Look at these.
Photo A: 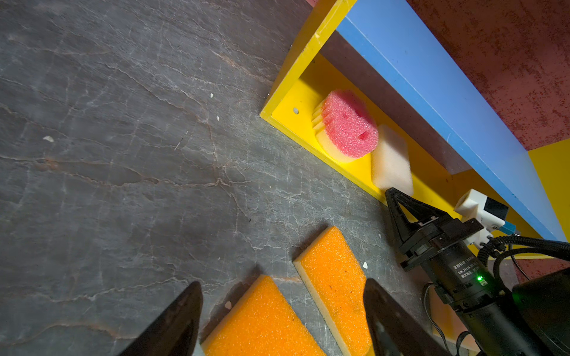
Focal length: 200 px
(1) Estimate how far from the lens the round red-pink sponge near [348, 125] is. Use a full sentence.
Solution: The round red-pink sponge near [348, 125] sits 0.281 m from the camera.
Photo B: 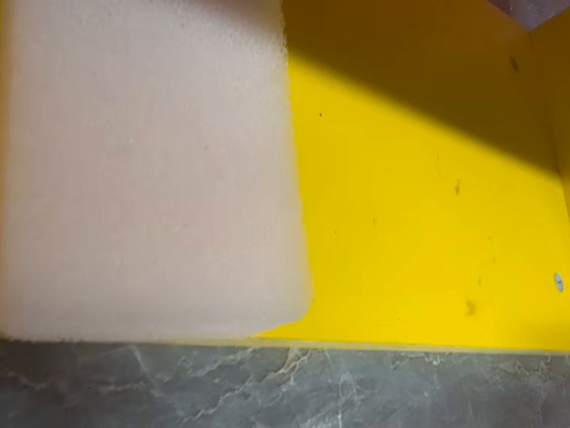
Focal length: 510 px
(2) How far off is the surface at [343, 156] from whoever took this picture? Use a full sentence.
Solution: The camera's distance to the surface at [343, 156] comes out to 0.198 m.
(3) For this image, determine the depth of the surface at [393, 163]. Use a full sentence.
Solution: Seen from the camera, the surface at [393, 163] lies at a depth of 0.215 m.
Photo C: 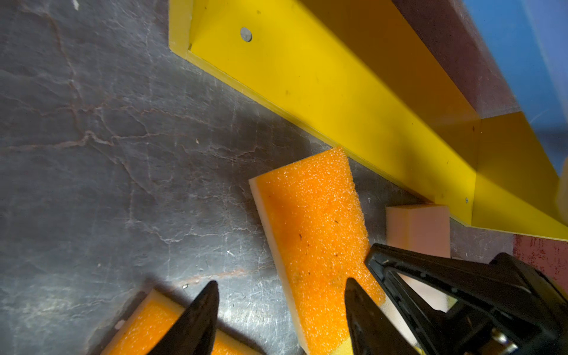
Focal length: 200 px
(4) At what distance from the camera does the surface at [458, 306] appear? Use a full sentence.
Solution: The camera is separated from the surface at [458, 306] by 0.128 m.
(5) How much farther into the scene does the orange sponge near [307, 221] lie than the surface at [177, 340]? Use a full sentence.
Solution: Subtracting the depth of the surface at [177, 340] from that of the orange sponge near [307, 221] gives 0.062 m.
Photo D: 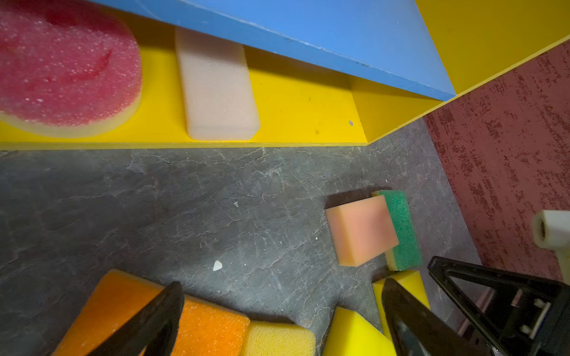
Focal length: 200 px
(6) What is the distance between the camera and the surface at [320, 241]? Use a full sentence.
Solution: The z-distance from the camera to the surface at [320, 241] is 0.263 m.
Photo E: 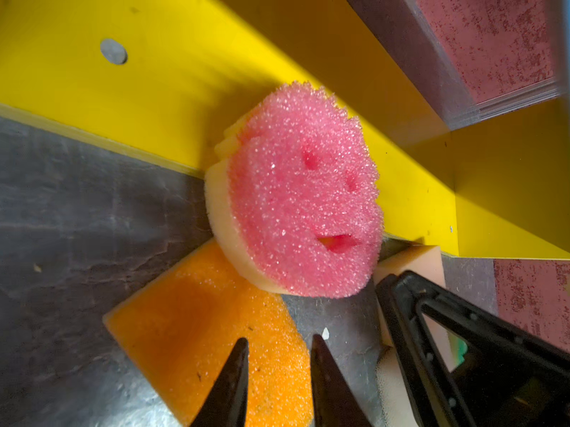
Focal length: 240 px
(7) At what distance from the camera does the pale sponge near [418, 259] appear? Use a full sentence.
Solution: The estimated depth of the pale sponge near [418, 259] from the camera is 0.241 m.
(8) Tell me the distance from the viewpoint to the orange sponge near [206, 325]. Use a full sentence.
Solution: From the viewpoint of this photo, the orange sponge near [206, 325] is 0.108 m away.
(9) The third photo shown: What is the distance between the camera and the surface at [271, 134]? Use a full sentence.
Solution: Measured from the camera, the surface at [271, 134] is 0.180 m away.
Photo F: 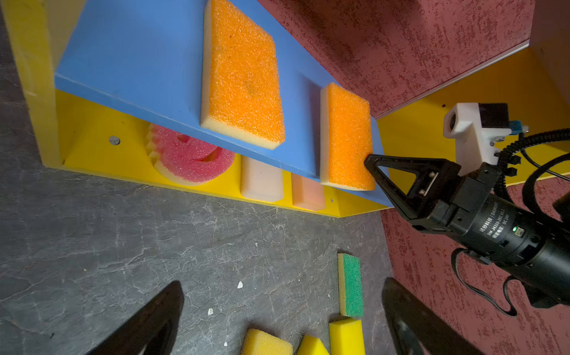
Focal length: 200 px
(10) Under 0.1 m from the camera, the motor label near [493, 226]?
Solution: No.
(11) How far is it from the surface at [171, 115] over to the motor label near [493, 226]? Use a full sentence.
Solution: The motor label near [493, 226] lies at a distance from the surface at [171, 115] of about 0.282 m.
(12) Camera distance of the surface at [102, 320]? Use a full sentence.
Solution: From where the picture was taken, the surface at [102, 320] is about 0.184 m away.
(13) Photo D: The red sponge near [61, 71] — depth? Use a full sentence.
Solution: The range from the camera to the red sponge near [61, 71] is 0.133 m.
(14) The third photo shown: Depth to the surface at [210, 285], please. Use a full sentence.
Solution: The range from the camera to the surface at [210, 285] is 0.089 m.
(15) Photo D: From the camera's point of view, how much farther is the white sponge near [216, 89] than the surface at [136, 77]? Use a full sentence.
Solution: Subtracting the depth of the surface at [136, 77] from that of the white sponge near [216, 89] gives 0.045 m.
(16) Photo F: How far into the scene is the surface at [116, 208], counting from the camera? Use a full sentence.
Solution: Measured from the camera, the surface at [116, 208] is 0.213 m away.
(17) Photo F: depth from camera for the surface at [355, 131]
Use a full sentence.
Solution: The surface at [355, 131] has a depth from the camera of 0.244 m.
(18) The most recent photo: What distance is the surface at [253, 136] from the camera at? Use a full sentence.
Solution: The camera is separated from the surface at [253, 136] by 0.165 m.
